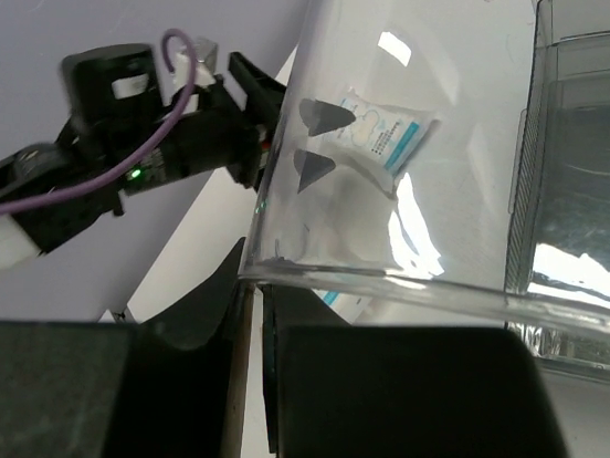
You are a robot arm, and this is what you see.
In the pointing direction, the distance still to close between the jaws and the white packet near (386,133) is 31.1 cm.
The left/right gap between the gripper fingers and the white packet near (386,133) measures 13.2 cm right.
